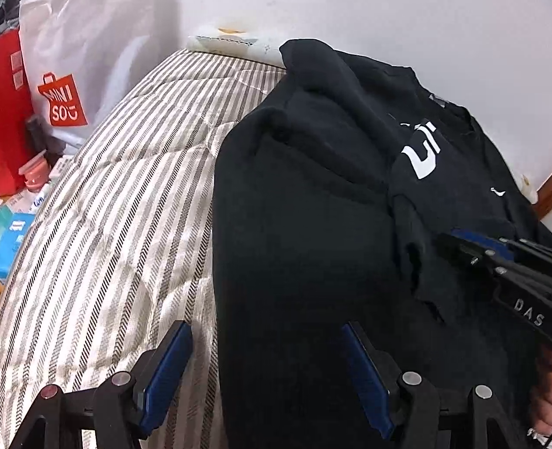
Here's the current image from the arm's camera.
What distance is the striped mattress at (105, 214) from the camera at?

137 millimeters

Work out which of point (248, 181) and point (146, 60) is closer to the camera.

point (248, 181)

I need to know which of point (429, 63) and point (91, 66) is farther from the camera.

point (429, 63)

is point (199, 310) further away than 90 millimeters from cam
Yes or no?

yes

Where along the depth axis is point (373, 412), counting from the camera?

61 millimeters

If you stretched a string from point (91, 66) straight to the striped mattress at (105, 214), how long would it be?

285 millimeters

Please tell me the depth of point (294, 448) as seen from the camera.

79 millimeters

